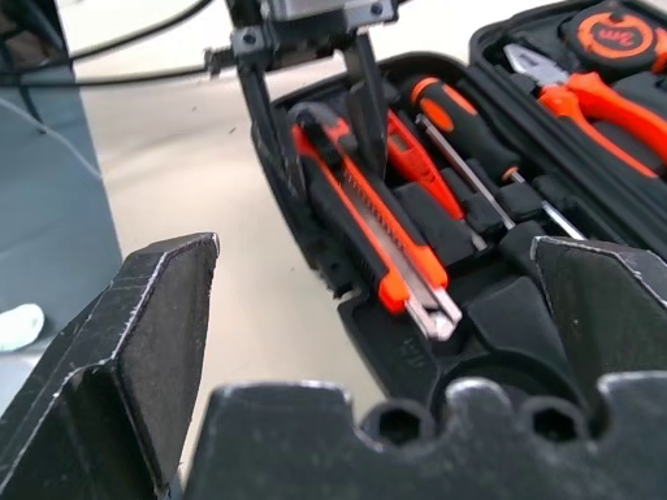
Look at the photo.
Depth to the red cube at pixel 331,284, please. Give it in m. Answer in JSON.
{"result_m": null}

